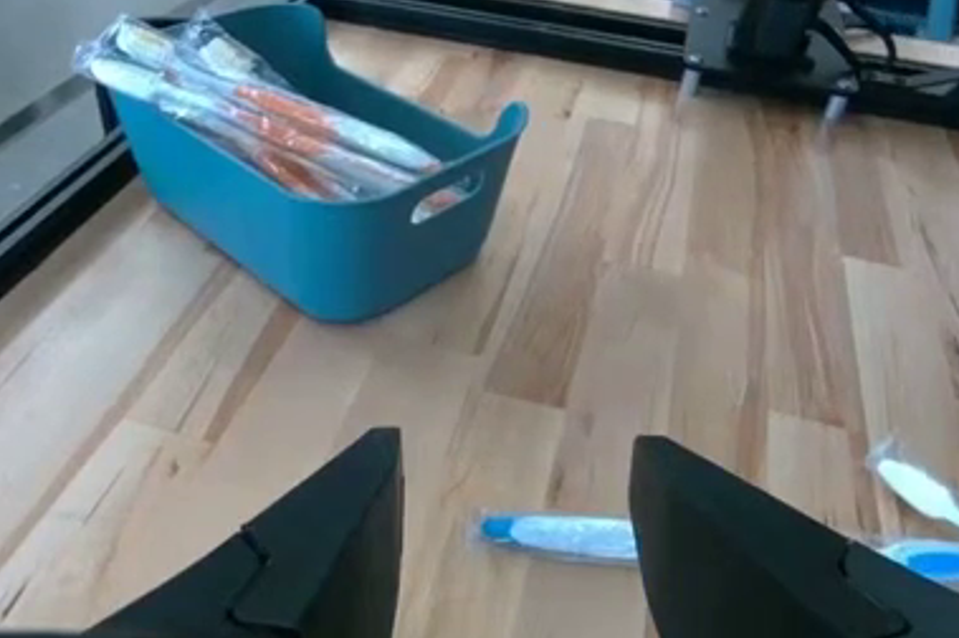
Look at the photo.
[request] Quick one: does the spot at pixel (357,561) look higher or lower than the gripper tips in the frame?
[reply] lower
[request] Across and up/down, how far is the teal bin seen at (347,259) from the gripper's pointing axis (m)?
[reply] 0.054 to the left and 0.034 down
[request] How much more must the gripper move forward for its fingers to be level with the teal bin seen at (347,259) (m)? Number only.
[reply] 0.253
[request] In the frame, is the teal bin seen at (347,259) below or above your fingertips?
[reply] above
